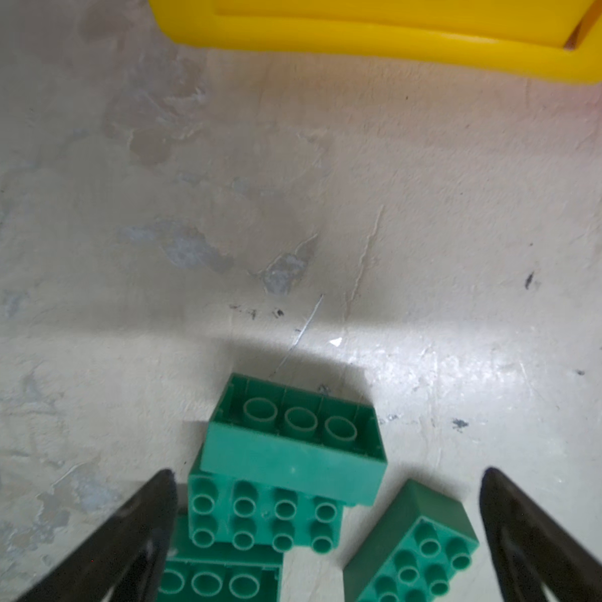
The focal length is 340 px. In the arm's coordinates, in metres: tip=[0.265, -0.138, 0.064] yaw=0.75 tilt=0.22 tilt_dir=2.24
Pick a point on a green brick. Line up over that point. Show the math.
Green brick: at (287, 437)
Going straight down, the gripper lands at: (322, 383)
Gap right in the picture ≈ -0.013 m
Gap up in the picture ≈ -0.004 m
Picture right, in the arm's axes = (cos(yaw), sin(yaw)) = (cos(0.75), sin(0.75)) = (0.732, 0.682)
Picture up, in the arm's axes = (-sin(yaw), cos(yaw)) = (-0.682, 0.732)
Move = gap right × picture right + gap up × picture up = -0.013 × (0.732, 0.682) + (-0.004) × (-0.682, 0.732) = (-0.007, -0.012) m
New position = tip + move = (0.265, -0.138) + (-0.007, -0.012) = (0.258, -0.150) m
Distance to move = √((-0.007)² + (-0.012)²) = 0.014 m
Lined up already (within 0.02 m)? 0.014 < 0.02, so yes
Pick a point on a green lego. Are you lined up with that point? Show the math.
Green lego: at (217, 573)
Going straight down, the gripper lands at: (322, 383)
Gap right in the picture ≈ -0.046 m
Gap up in the picture ≈ -0.073 m
Picture right, in the arm's axes = (cos(yaw), sin(yaw)) = (cos(0.75), sin(0.75)) = (0.732, 0.682)
Picture up, in the arm's axes = (-sin(yaw), cos(yaw)) = (-0.682, 0.732)
Move = gap right × picture right + gap up × picture up = -0.046 × (0.732, 0.682) + (-0.073) × (-0.682, 0.732) = (0.016, -0.085) m
New position = tip + move = (0.265, -0.138) + (0.016, -0.085) = (0.281, -0.223) m
Distance to move = √(0.016² + (-0.085)²) = 0.086 m
Lined up (within 0.02 m)? 0.086 ≥ 0.02, so no
